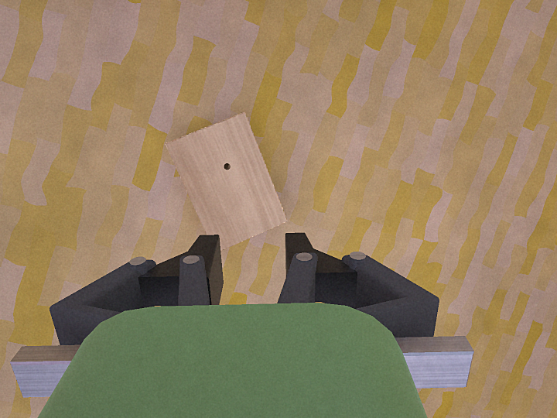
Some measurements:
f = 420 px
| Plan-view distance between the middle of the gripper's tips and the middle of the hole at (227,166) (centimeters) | 2.0 |
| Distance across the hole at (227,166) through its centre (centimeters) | 0.4 |
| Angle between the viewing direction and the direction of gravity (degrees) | 17 |
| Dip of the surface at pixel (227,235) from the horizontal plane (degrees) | 0 |
